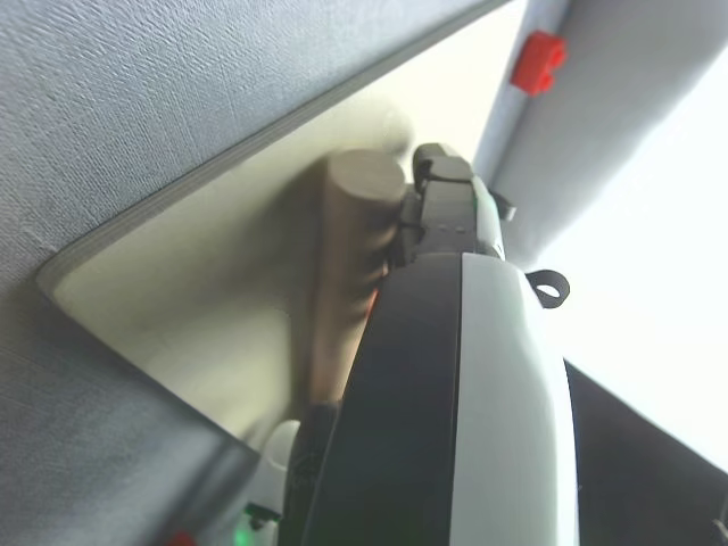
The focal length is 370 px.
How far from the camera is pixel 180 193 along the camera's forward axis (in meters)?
0.10
